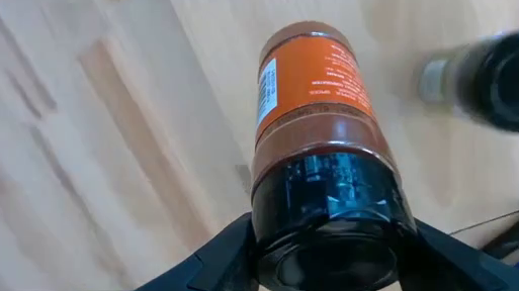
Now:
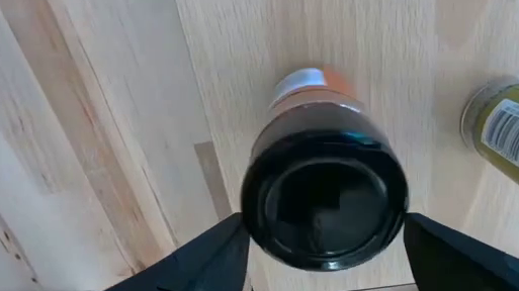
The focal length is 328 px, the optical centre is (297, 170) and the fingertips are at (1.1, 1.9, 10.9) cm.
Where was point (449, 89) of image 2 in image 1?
[395, 72]
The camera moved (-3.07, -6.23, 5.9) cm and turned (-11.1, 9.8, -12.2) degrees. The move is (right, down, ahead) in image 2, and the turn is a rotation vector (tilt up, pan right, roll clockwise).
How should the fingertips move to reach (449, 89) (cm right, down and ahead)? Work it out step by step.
In image 1: (395, 72)
Lens distortion: small
Corrected for the turn = (395, 72) rotated by (11.1, -9.8, 12.2) degrees = (367, 22)
Disparity in x = 367 - 449 = -82 px
Pixels from centre = 367 - 297 = 70 px
Depth = (focal length * move right - pixels from centre * move ahead) / disparity = (328 * (-3.07) - 70 * 5.9) / (-82) = (-1006.96 - 413) / (-82) = -1419.96 / (-82) = 17.3 cm
Right of the camera = (x - centre x) * depth / focal length = (449 - 297) * 17.3 / 328 = 8.0 cm
Down from the camera = (y - centre y) * depth / focal length = (89 - 170) * 17.3 / 328 = -4.3 cm
Offset = (right, down, depth) - fingertips = (8.0, -4.3, 17.3) - (1.1, 1.9, 10.9) = (6.9, -6.2, 6.4) cm
If I closed now, would that point be between the fingertips? no
